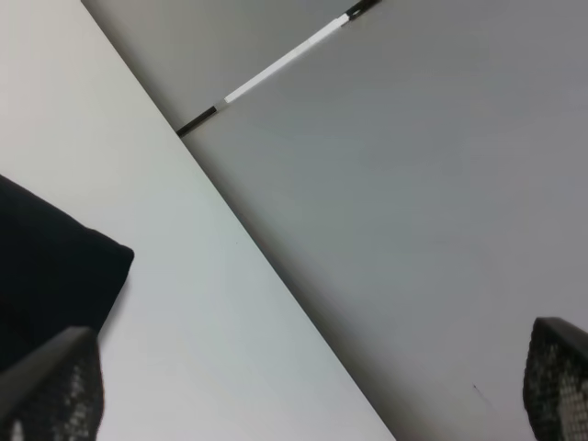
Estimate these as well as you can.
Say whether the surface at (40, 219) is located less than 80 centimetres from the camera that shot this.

yep

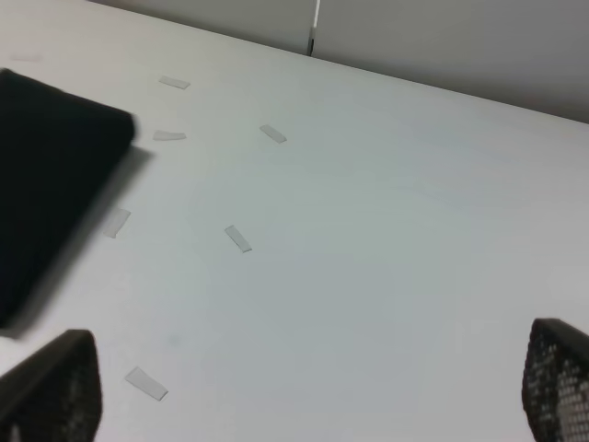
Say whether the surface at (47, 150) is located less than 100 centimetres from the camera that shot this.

yep

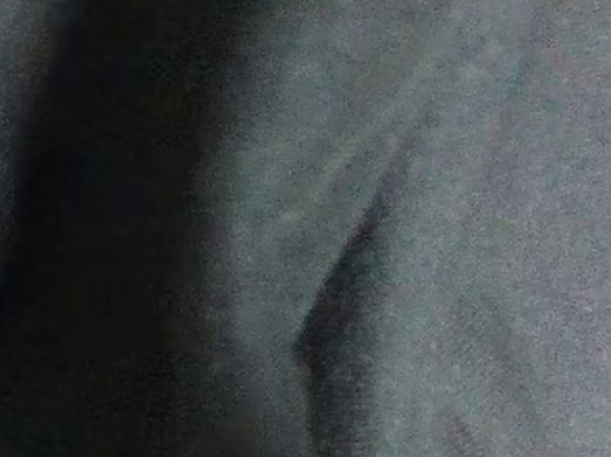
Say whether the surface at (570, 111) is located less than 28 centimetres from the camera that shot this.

yep

